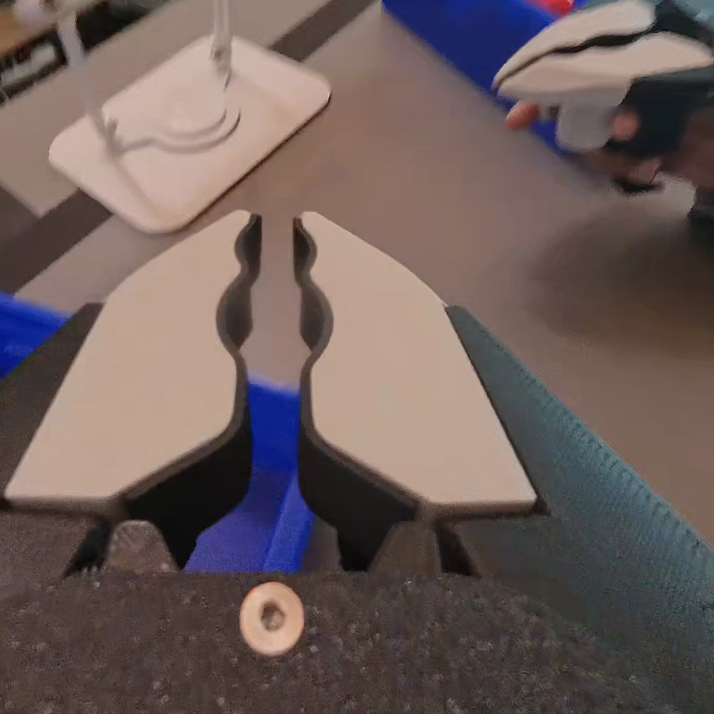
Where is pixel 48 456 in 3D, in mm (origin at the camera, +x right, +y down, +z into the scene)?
(-40, 12, 66)

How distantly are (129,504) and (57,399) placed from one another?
2.1 cm

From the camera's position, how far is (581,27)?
0.261 metres

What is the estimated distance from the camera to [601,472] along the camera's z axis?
0.252ft

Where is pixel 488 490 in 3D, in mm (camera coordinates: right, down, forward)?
(15, 15, 72)

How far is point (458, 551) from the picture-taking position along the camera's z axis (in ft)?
0.222

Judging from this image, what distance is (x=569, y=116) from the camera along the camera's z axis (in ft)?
0.899

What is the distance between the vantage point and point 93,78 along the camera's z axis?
17.48 inches

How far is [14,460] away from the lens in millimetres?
65

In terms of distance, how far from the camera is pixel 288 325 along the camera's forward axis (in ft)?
1.153

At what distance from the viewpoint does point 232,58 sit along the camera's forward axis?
459 mm

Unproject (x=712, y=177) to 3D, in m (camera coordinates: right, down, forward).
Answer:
(0.203, -0.112, 0.326)

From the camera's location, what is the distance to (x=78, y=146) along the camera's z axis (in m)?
0.402
